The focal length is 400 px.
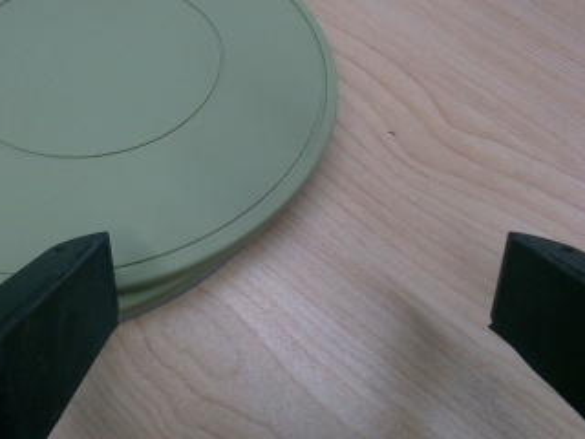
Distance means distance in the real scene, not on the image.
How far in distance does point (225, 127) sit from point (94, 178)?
39 mm

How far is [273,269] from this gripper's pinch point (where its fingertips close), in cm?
1.2

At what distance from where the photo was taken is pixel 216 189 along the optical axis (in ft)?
0.348

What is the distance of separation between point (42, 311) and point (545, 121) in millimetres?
182

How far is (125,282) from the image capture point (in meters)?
0.092

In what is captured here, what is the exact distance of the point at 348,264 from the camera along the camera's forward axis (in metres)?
0.121

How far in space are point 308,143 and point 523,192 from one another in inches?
3.26

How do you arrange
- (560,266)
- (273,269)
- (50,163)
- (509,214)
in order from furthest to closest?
1. (509,214)
2. (273,269)
3. (50,163)
4. (560,266)

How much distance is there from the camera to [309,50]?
0.138 metres

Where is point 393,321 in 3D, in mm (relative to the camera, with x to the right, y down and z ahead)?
(29, 29, 115)

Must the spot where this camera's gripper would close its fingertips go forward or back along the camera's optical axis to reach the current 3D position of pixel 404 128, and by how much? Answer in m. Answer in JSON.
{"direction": "forward", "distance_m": 0.037}

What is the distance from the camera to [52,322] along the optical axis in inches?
2.46

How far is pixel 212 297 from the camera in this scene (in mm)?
110

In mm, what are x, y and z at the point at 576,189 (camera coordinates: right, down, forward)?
(103, -11, 149)

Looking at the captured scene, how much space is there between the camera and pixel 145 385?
0.097 meters

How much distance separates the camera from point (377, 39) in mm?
173

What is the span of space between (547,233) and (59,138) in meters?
0.152

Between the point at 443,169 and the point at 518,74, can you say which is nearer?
the point at 443,169

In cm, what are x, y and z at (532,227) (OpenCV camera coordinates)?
(8.1, 0.3, 13.8)

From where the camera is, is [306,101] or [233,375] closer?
[233,375]

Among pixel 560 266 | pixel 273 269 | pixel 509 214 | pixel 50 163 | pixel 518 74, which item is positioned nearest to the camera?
pixel 560 266

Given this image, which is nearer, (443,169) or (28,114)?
(28,114)

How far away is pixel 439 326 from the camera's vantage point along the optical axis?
0.116 metres

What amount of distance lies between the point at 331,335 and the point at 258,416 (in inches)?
1.11

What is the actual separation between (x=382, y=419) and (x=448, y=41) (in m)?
0.158

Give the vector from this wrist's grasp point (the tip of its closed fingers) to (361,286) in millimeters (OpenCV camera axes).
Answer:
(18, 13, 6)

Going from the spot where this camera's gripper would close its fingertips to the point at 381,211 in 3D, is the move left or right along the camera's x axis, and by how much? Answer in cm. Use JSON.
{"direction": "right", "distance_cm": 2.6}
